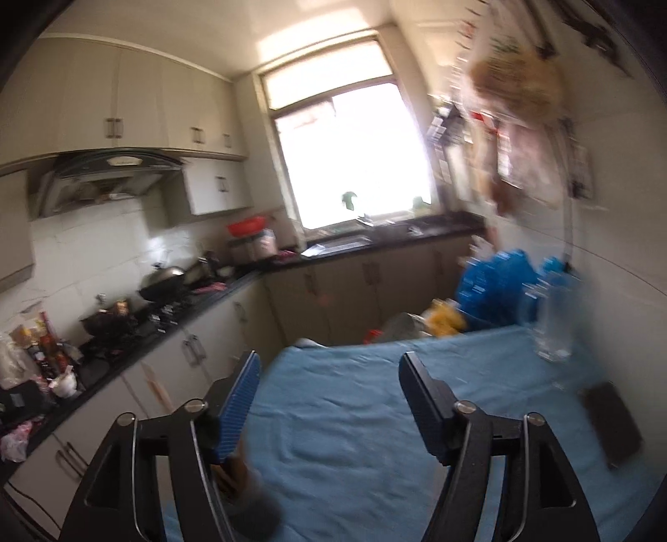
Q1. How far away from the viewer does the surface at (389, 235) sit? Answer in a sentence.
A1. Seen from the camera, the surface at (389, 235) lies at a depth of 1.51 meters.

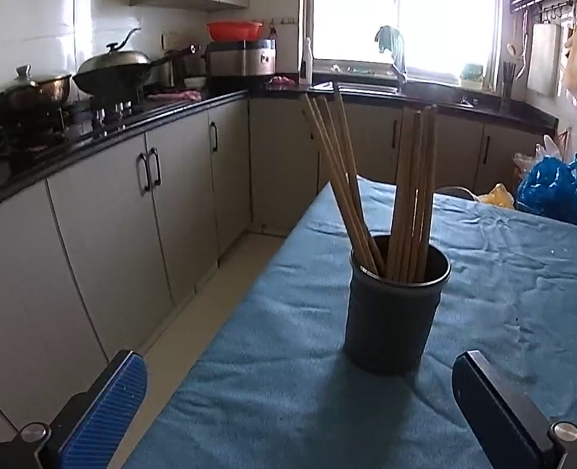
Q2. How far away from the viewer does the surface at (77, 390) sit? Answer in a sentence.
A2. Seen from the camera, the surface at (77, 390) lies at a depth of 0.87 meters.

